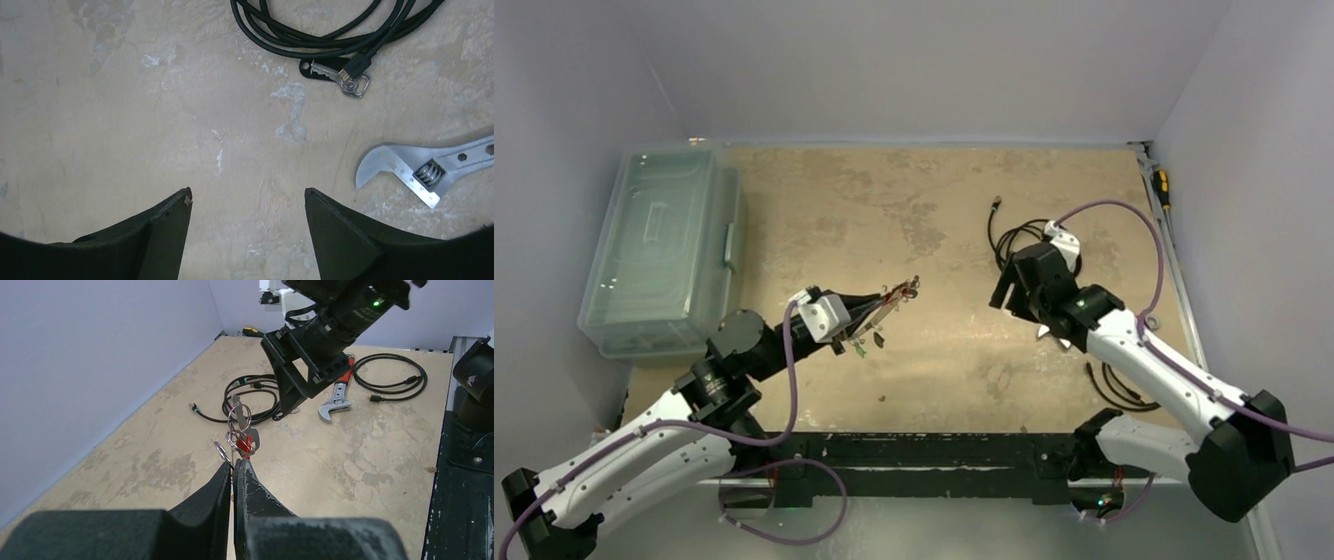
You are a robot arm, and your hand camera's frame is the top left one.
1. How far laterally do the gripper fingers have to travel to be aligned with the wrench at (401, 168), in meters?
Right 0.128 meters
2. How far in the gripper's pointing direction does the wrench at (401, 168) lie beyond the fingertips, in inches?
1.8 inches
